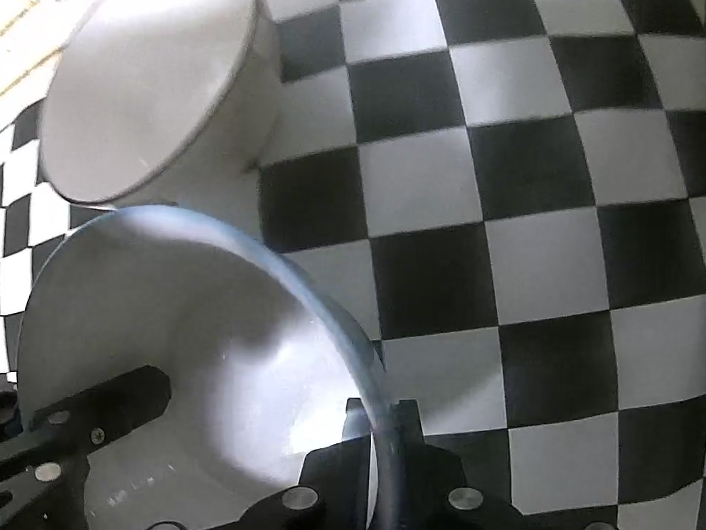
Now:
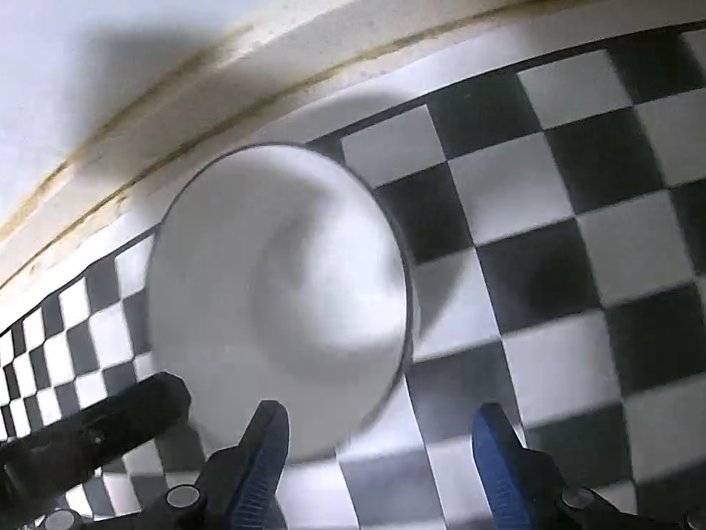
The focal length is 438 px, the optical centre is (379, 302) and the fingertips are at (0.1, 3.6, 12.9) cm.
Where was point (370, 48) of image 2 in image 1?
out of view
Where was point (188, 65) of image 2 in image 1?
out of view
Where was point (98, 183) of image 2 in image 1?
[49, 33]
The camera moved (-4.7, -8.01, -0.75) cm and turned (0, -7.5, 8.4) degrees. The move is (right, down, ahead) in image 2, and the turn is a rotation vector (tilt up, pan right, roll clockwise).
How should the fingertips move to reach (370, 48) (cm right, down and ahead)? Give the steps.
In image 1: out of view, so can't triangulate
Estimated depth ~ 19.3 cm
Right of the camera ~ -0.5 cm
Down from the camera ~ -12.7 cm
Offset = (right, down, depth) - fingertips = (-0.5, -12.7, 19.3) - (0.1, 3.6, 12.9) = (-0.6, -16.3, 6.4) cm
Between the fingers? no
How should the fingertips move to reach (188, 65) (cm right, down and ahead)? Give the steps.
In image 1: out of view, so can't triangulate
Estimated depth ~ 17.6 cm
Right of the camera ~ -9.4 cm
Down from the camera ~ -11.5 cm
Offset = (right, down, depth) - fingertips = (-9.4, -11.5, 17.6) - (0.1, 3.6, 12.9) = (-9.5, -15.1, 4.7) cm
Between the fingers? no
